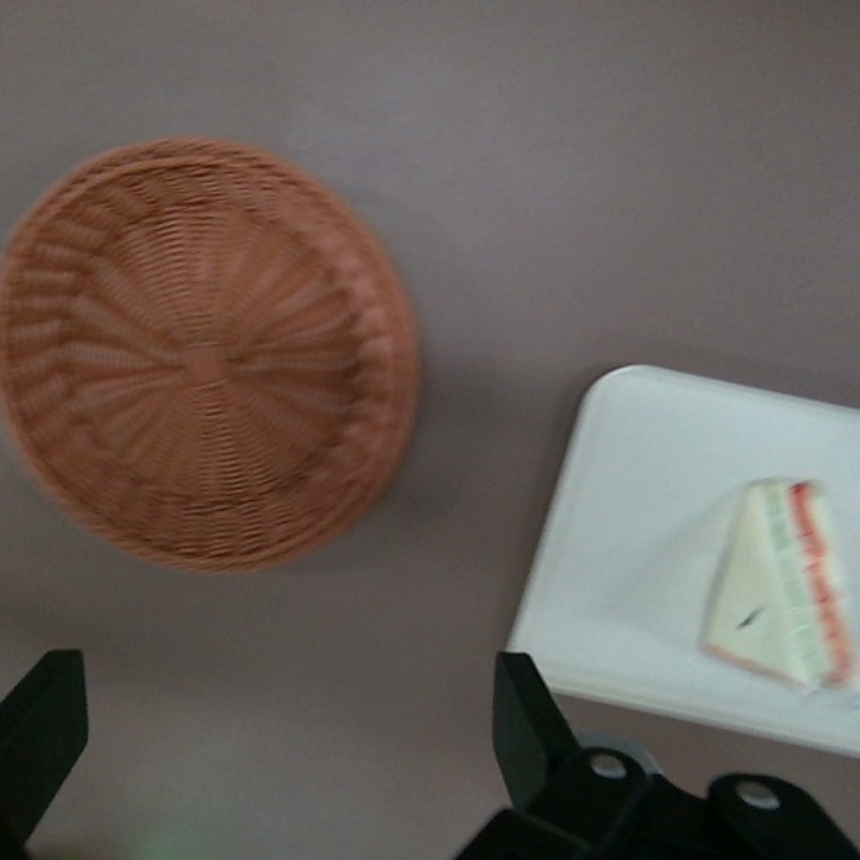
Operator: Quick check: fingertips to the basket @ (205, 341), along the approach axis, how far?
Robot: about 35.6 centimetres
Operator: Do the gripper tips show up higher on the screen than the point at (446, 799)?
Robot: yes
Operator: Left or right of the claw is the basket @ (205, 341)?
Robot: left
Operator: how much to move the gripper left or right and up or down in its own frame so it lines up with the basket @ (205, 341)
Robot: 8.9 centimetres left / 6.5 centimetres up
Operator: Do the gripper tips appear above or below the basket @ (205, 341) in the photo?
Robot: below
